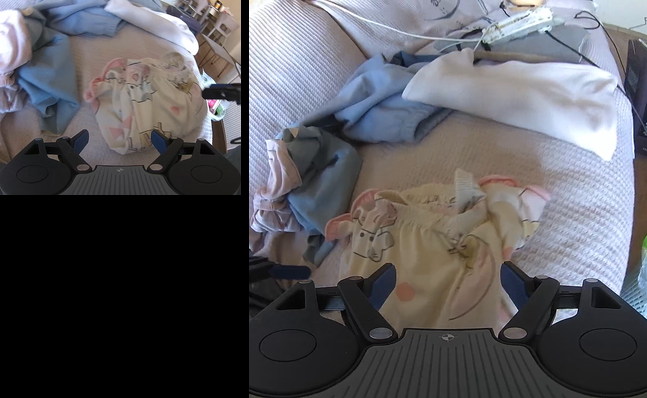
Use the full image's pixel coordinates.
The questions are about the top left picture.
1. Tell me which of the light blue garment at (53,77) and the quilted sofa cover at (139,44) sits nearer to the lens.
Should be the light blue garment.
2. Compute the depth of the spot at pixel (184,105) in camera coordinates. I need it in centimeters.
21.4 centimeters, roughly.
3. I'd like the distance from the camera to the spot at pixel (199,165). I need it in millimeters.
Roughly 53 millimeters from the viewpoint.
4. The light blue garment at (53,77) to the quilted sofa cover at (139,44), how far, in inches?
Best guess: 9.1 inches.
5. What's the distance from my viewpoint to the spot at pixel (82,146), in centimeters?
Its depth is about 11.3 centimeters.
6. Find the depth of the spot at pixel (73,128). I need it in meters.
Somewhere near 0.193 meters.
